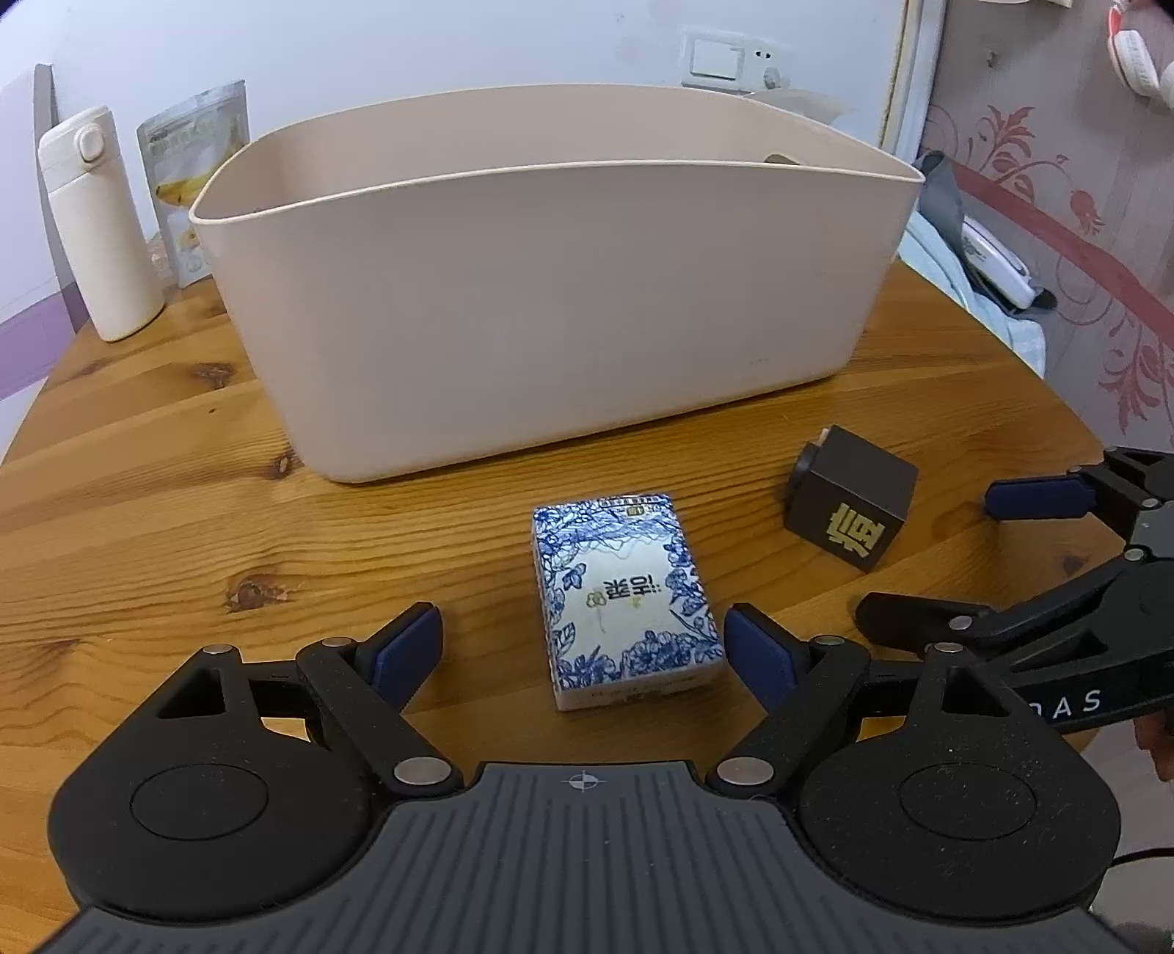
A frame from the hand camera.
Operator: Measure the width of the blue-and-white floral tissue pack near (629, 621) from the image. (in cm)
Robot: The width across the blue-and-white floral tissue pack near (629, 621) works out to 4.7 centimetres.
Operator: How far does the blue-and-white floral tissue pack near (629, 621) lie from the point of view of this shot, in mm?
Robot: The estimated depth of the blue-and-white floral tissue pack near (629, 621) from the camera is 149 millimetres.
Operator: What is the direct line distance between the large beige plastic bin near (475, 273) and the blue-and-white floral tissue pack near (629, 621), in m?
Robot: In the real scene, the large beige plastic bin near (475, 273) and the blue-and-white floral tissue pack near (629, 621) are separated by 0.105 metres, point to point.
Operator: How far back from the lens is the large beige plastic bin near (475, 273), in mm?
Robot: The z-distance from the camera to the large beige plastic bin near (475, 273) is 142 millimetres.
